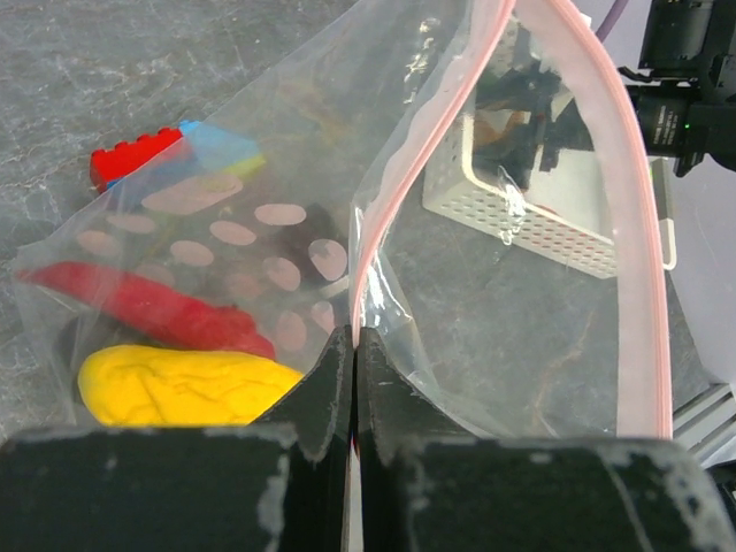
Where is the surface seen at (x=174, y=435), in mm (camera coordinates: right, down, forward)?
(-13, 11, 33)

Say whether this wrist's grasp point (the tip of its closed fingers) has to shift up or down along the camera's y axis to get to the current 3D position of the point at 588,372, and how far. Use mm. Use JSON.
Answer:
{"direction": "down", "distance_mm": 88}

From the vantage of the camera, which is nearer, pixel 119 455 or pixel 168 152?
pixel 119 455

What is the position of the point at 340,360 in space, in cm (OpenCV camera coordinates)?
(-0.6, 1.9, 11.4)

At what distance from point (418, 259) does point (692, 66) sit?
26.3 cm

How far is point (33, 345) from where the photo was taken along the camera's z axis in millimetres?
307

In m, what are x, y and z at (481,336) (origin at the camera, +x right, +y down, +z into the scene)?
(0.113, 0.060, 0.497)

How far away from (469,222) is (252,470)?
493 millimetres

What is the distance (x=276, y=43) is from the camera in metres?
0.449

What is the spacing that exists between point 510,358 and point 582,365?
104mm

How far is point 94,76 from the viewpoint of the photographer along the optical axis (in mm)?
363

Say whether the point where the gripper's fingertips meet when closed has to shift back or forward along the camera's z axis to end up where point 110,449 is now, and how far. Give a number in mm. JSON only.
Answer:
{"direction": "back", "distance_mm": 116}

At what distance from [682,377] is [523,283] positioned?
0.296 metres

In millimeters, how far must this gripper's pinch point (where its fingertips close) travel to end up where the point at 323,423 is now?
70

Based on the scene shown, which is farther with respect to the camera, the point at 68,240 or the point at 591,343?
the point at 591,343

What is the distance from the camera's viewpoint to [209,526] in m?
0.030

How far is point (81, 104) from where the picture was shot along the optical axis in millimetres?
353

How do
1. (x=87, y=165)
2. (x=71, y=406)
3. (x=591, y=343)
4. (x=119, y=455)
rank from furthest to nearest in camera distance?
(x=591, y=343), (x=87, y=165), (x=71, y=406), (x=119, y=455)

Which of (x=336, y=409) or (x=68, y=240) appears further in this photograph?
(x=68, y=240)

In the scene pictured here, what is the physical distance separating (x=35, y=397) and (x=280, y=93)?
0.979 feet

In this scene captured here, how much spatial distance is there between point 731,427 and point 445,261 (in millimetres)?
508

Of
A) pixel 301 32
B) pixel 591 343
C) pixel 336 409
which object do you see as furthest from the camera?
pixel 591 343

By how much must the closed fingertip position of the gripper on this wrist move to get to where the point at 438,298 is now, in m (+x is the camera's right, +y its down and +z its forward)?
(0.071, 0.002, 0.330)

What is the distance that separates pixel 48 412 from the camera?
11.92 inches

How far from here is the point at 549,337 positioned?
53.8 centimetres

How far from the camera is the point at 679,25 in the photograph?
0.368 meters

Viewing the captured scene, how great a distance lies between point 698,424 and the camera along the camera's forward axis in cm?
63.7
